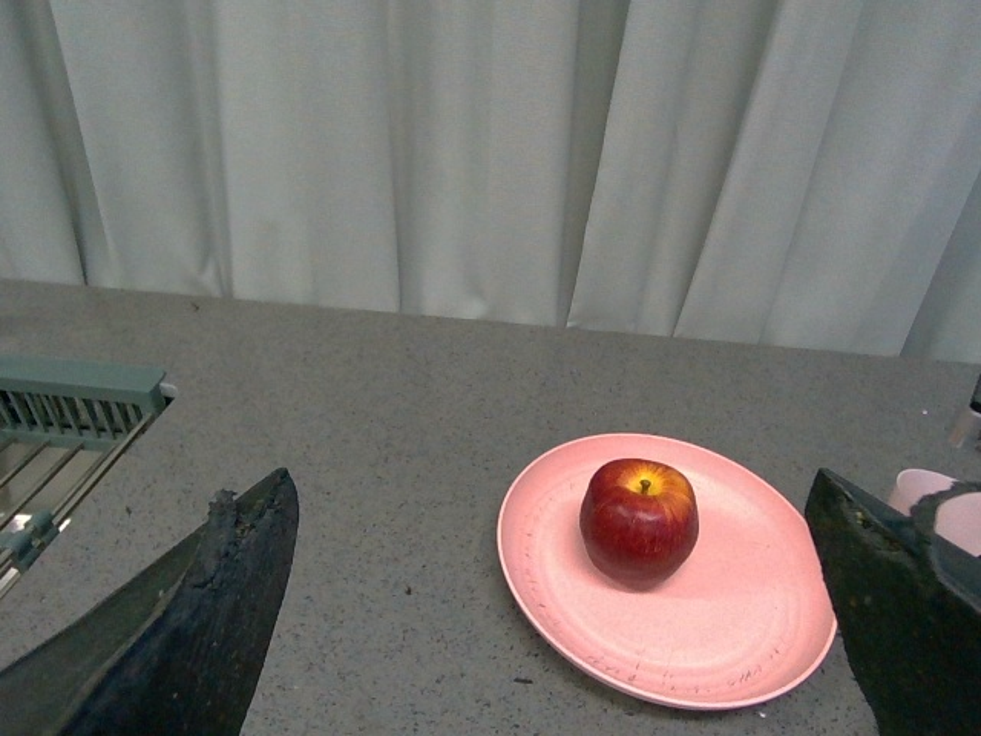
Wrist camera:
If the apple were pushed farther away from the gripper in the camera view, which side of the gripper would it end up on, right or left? Right
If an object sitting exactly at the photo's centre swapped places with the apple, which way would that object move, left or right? Right
